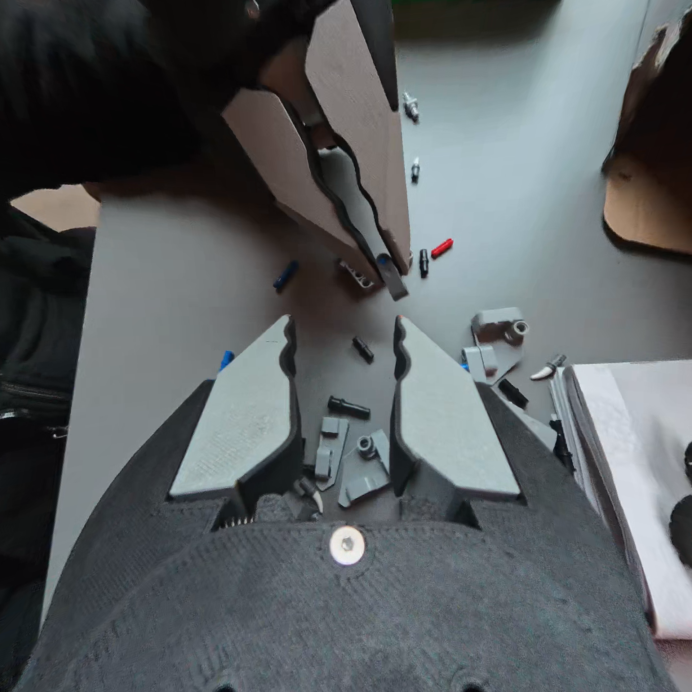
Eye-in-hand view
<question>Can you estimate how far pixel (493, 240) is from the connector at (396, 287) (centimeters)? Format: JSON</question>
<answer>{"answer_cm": 9.2}</answer>
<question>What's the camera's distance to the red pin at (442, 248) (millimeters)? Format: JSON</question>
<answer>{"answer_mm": 184}</answer>
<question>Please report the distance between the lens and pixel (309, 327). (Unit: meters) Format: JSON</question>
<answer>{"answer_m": 0.188}</answer>
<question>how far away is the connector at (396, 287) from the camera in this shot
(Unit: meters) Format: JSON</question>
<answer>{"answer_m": 0.139}</answer>
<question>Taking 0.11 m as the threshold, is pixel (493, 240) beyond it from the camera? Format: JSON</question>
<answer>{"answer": true}</answer>
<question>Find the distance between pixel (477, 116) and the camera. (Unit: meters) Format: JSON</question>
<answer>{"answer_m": 0.215}</answer>
